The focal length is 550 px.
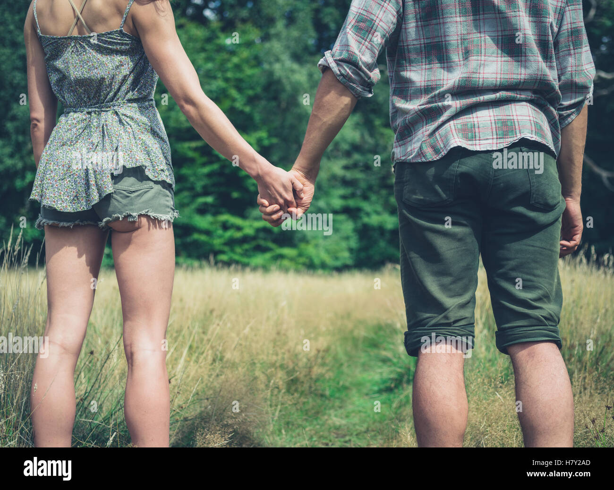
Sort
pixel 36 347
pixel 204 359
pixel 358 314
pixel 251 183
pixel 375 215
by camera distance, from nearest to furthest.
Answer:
pixel 36 347
pixel 204 359
pixel 358 314
pixel 251 183
pixel 375 215

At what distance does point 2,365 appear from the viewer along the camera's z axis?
2.28m

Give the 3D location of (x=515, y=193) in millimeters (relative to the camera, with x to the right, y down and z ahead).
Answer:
(633, -156, 1681)

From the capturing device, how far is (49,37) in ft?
6.02

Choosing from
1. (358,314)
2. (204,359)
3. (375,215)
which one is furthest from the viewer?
(375,215)

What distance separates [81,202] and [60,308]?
36 centimetres

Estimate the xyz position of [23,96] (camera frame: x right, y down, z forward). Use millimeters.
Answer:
(-1978, -1039, 3875)

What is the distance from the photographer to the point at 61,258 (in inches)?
72.4

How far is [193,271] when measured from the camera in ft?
24.9

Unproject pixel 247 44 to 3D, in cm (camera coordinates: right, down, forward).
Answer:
(-190, -643, 1778)

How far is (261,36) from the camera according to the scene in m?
19.1

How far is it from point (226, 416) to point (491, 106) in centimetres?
200

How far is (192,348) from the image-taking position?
12.3 feet

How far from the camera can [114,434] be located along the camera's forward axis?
7.57 ft

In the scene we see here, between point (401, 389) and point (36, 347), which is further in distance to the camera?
point (401, 389)

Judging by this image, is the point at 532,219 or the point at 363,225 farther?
the point at 363,225

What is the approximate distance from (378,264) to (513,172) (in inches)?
769

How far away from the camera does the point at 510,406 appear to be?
9.00 ft

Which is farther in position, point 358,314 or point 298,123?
point 298,123

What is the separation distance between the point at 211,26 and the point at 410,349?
58.5ft

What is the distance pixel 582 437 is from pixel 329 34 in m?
21.3

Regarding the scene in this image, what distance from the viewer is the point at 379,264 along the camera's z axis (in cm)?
2100

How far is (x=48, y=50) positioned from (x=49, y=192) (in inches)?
19.0
